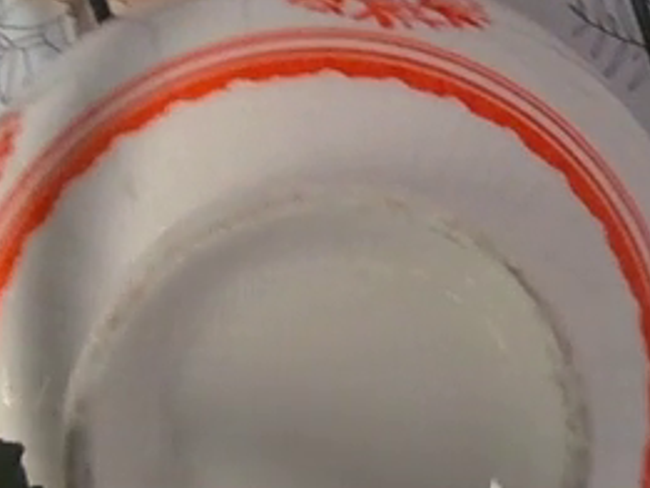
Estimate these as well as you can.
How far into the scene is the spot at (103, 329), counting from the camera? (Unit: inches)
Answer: I'd say 4.1 in.
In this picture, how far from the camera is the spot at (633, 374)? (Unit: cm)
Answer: The depth is 11.7 cm.
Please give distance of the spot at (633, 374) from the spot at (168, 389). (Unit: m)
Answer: Roughly 0.050 m.
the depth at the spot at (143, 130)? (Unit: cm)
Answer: The depth is 11.6 cm.
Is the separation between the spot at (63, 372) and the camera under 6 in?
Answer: yes
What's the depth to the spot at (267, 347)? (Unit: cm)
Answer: About 10.4 cm.
